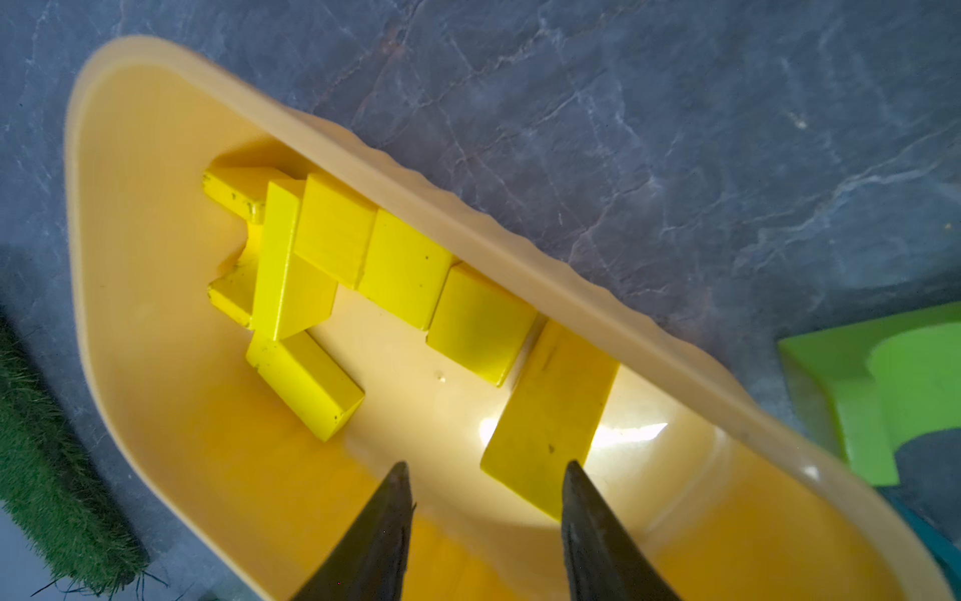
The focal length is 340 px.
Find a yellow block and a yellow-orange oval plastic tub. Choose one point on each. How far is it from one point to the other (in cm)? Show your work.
Yellow block: pixel (548, 422), depth ≈ 11.0 cm
Yellow-orange oval plastic tub: pixel (749, 516), depth ≈ 11.1 cm
Gap in the image plane ≈ 7.2 cm
Depth gap = 11.1 - 11.0 = 0.1 cm
Distance = √(gap in the image plane² + depth gap²) = √(7.2² + 0.1²) = 7.2 cm
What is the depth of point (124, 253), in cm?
11.6
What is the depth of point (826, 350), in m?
0.094
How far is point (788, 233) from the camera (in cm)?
10.0
